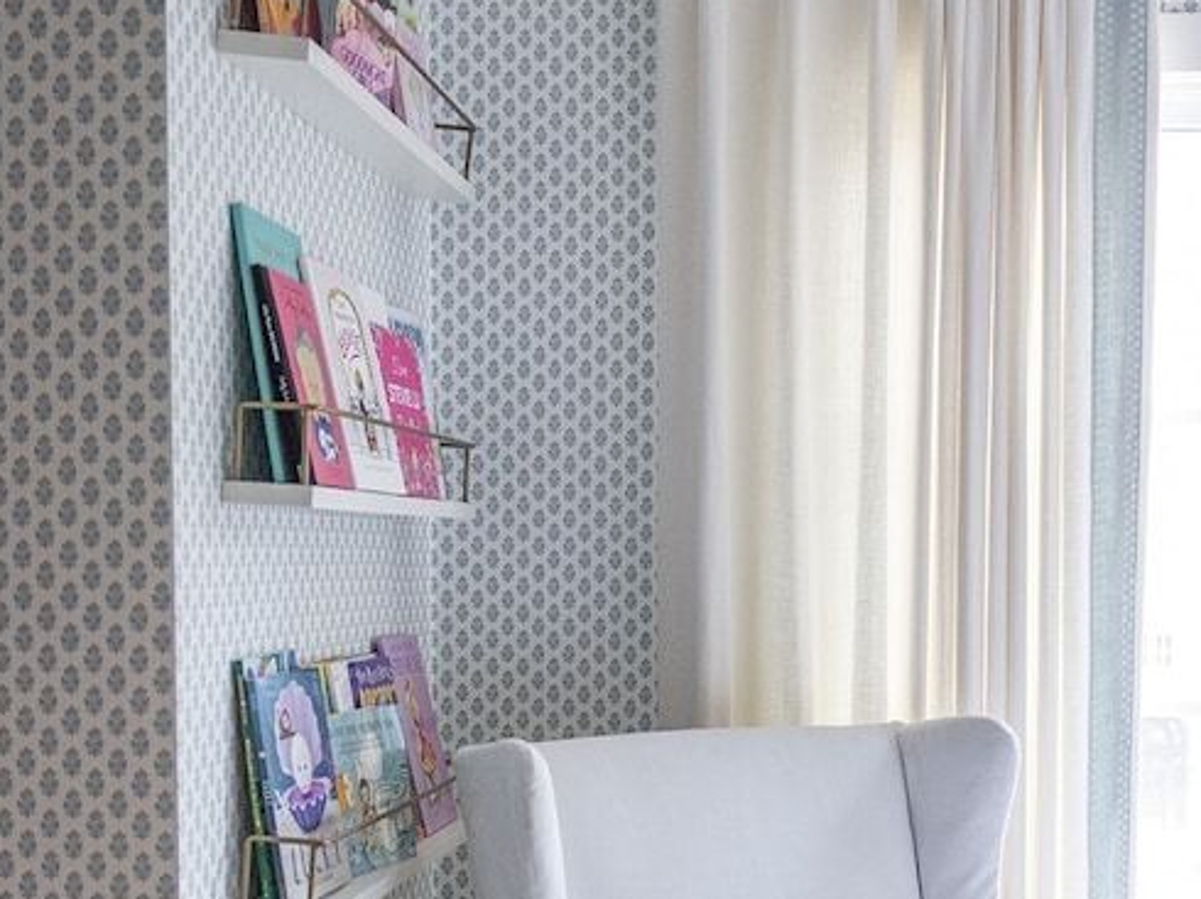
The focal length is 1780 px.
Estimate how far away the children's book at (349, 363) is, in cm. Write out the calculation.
Opposite edges: (331, 271), (382, 493)
Physical span ≈ 28.6 cm
Apparent span = √((382 − 331)² + (493 − 271)²) = 228 px
Depth = focal length × physical span ÷ apparent span = 1780 × 28.6 ÷ 228 = 223.3 cm
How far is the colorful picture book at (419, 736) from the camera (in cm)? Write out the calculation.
Opposite edges: (394, 634), (444, 829)
Physical span ≈ 28.9 cm
Apparent span = √((444 − 394)² + (829 − 634)²) = 201 px
Depth = focal length × physical span ÷ apparent span = 1780 × 28.9 ÷ 201 = 255.9 cm
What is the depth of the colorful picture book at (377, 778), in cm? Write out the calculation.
Opposite edges: (359, 709), (386, 869)
Physical span ≈ 20.7 cm
Apparent span = √((386 − 359)² + (869 − 709)²) = 162 px
Depth = focal length × physical span ÷ apparent span = 1780 × 20.7 ÷ 162 = 227.4 cm
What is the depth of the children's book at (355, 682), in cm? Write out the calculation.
Opposite edges: (323, 687), (392, 676)
Physical span ≈ 9.2 cm
Apparent span = √((392 − 323)² + (687 − 676)²) = 70 px
Depth = focal length × physical span ÷ apparent span = 1780 × 9.2 ÷ 70 = 233.9 cm
